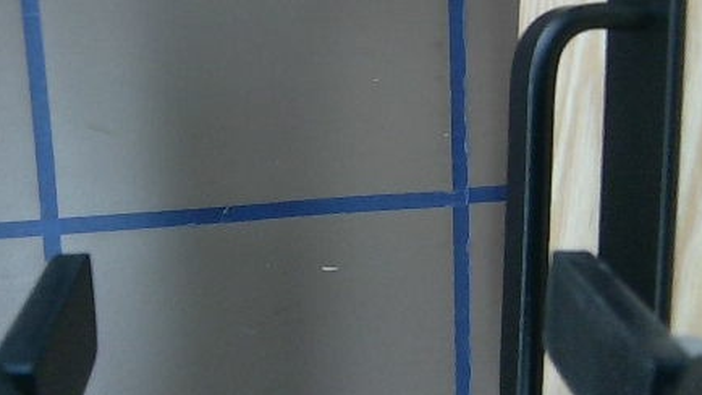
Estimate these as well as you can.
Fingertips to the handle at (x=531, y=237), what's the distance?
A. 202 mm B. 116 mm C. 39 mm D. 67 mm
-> D
